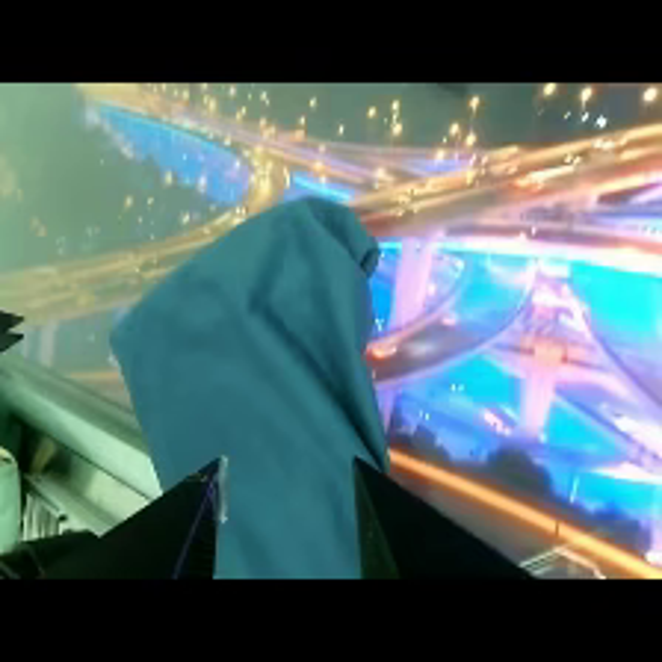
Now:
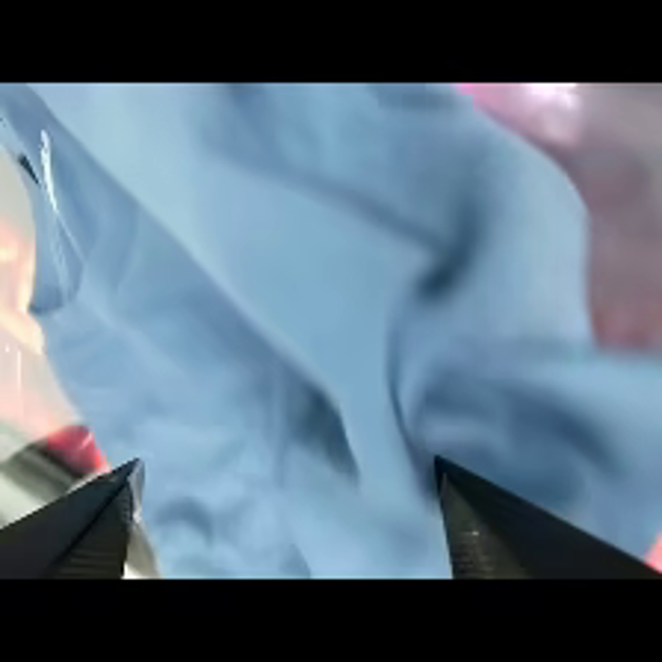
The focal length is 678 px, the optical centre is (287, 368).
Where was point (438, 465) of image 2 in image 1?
on the gripper
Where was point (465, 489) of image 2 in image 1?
on the gripper
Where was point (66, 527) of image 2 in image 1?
on the gripper
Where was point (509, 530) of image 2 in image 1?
on the gripper
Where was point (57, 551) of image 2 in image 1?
on the gripper
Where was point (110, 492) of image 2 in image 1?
on the gripper
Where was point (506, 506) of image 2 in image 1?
on the gripper
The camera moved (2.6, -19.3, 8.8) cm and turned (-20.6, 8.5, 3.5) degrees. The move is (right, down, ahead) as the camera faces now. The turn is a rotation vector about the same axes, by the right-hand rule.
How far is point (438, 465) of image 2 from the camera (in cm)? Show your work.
Same point in image 1: it moves with the camera, so can't triangulate
Depth ≈ 18.7 cm
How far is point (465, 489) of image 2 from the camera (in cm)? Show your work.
Same point in image 1: it moves with the camera, so can't triangulate
Depth ≈ 16.6 cm
